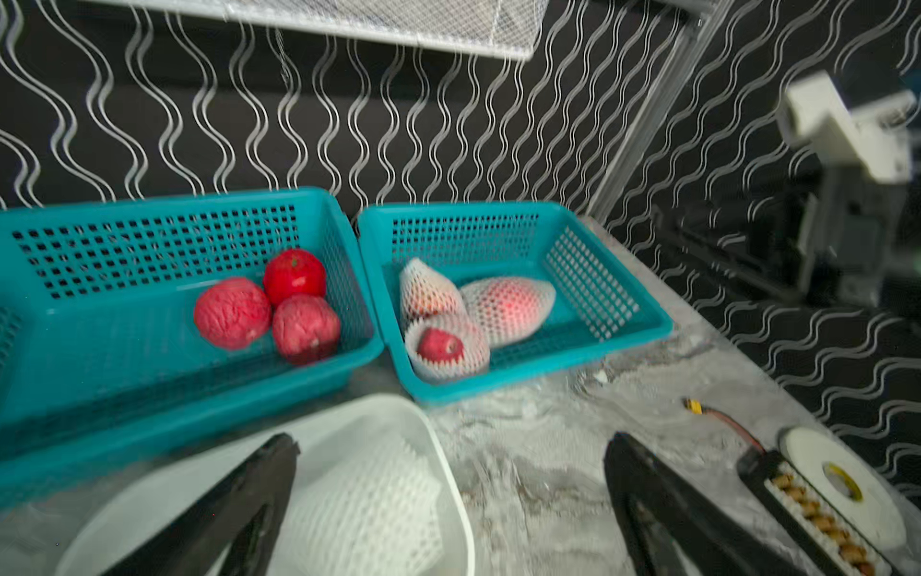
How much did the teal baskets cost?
I can't tell what the baskets cost from a photo.

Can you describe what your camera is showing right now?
I see teal baskets holding reddish round fruit-like items and objects wrapped in foam netting, with a white container in front, on a grey marbled surface against a black wall with wavy white lines.

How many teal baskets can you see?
There are two teal baskets.

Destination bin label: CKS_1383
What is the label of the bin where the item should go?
CKS_1383

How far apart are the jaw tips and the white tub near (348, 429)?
approximately 230 mm

